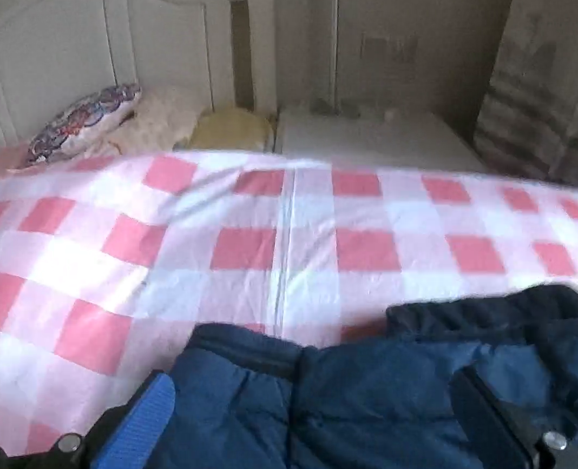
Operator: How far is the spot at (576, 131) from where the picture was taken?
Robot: Approximately 0.540 meters
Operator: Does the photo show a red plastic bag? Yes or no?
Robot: No
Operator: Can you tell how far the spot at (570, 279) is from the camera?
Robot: Approximately 0.277 meters
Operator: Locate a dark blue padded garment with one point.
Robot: (358, 442)
